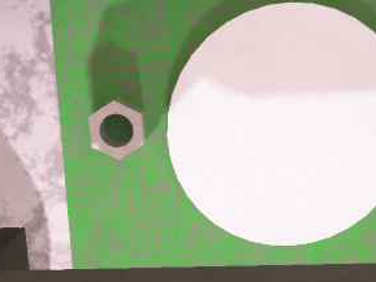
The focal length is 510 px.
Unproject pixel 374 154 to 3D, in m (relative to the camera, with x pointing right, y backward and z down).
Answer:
(0.073, -0.195, 0.005)

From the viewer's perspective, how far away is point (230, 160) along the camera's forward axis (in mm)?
196

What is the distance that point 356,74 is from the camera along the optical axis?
0.620 feet

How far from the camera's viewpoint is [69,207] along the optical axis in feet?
0.668

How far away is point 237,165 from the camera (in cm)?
19.6

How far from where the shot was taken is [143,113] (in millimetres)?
194

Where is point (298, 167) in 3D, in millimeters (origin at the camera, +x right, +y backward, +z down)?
(43, -196, 10)

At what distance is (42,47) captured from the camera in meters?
0.192

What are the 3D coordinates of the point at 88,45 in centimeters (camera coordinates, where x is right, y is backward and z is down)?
(-3.7, -19.1, -3.5)

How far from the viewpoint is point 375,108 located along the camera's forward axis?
0.628 feet

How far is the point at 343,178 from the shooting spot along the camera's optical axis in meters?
0.197

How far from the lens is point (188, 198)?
0.665 ft

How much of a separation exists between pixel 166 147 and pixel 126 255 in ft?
0.159
